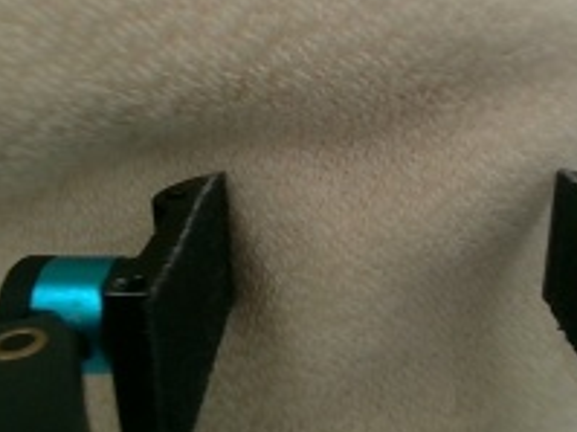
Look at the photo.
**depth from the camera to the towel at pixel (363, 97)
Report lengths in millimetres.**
97 millimetres.

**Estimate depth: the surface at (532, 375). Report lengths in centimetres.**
10 centimetres.

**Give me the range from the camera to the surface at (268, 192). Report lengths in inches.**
4 inches.

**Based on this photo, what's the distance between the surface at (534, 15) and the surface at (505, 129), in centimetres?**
2 centimetres.

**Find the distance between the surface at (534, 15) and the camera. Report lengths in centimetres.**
10 centimetres.

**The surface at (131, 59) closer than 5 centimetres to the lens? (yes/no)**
No.

